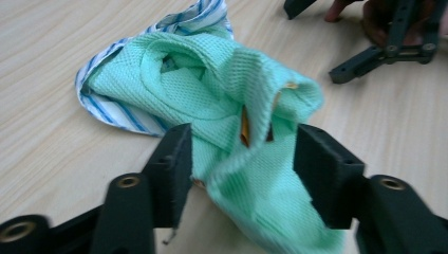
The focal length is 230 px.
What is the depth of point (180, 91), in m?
0.159
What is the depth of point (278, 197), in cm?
15.0
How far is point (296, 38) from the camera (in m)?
0.243
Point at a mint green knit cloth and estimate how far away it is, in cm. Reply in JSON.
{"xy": [190, 77], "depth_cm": 16.2}
